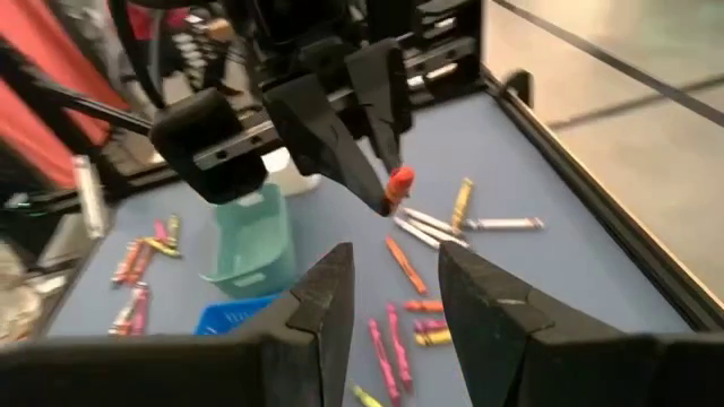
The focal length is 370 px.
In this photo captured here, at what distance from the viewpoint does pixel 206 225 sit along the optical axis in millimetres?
582

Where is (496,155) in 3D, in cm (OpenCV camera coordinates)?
(19.3, -6.8, 52.2)

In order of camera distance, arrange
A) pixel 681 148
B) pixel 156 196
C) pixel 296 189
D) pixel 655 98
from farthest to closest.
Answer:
pixel 655 98 > pixel 681 148 > pixel 156 196 > pixel 296 189

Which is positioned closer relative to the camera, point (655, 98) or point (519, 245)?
point (519, 245)

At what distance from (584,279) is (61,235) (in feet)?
9.314

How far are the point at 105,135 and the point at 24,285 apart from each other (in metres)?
1.774

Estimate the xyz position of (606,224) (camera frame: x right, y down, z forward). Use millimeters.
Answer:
(260, 23, 385)

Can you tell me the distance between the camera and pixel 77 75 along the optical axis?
113.42 inches

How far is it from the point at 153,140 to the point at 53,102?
1.943 feet

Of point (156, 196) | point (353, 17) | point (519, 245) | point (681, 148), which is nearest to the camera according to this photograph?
point (353, 17)

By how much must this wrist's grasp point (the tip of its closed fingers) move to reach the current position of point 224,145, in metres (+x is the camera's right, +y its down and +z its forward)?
(-0.085, -0.050, 0.090)

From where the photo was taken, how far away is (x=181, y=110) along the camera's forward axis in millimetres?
181

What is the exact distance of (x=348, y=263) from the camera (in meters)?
0.090

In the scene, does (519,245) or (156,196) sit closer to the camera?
(519,245)

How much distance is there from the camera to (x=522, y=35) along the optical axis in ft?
9.426

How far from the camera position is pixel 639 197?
1.456 metres

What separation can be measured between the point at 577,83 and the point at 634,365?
260.4 centimetres

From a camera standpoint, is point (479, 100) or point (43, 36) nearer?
point (479, 100)

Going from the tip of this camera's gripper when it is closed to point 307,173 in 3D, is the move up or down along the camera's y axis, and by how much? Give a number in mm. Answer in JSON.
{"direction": "up", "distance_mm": 35}

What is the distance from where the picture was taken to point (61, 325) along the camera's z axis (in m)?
0.503

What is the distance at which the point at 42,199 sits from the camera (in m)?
0.767

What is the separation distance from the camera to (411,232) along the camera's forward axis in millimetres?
451

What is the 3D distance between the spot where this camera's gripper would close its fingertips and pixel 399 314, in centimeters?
28.6

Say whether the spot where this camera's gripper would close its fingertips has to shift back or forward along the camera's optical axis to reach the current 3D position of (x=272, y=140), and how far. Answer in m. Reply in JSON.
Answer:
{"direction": "forward", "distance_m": 0.104}

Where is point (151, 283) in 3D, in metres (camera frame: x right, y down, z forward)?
(-0.297, 0.114, 0.517)

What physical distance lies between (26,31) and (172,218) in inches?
119.68

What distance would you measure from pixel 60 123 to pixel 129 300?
0.349 metres
